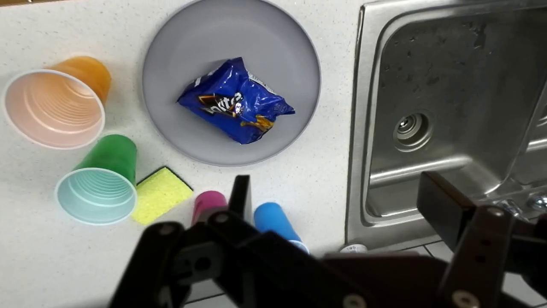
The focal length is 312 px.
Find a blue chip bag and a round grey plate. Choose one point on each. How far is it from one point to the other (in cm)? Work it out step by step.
Blue chip bag: at (240, 102), depth ≈ 43.3 cm
Round grey plate: at (286, 51), depth ≈ 46.1 cm
Offset in the image plane ≈ 10.3 cm
Depth offset = 46.1 − 43.3 = 2.8 cm
Total distance = √(offset in the image plane² + depth offset²) = √(10.3² + 2.8²) = 10.7 cm
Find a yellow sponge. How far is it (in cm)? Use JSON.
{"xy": [160, 197], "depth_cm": 52.8}
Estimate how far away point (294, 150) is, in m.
0.562
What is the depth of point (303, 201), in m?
0.631
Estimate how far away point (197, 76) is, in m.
0.453
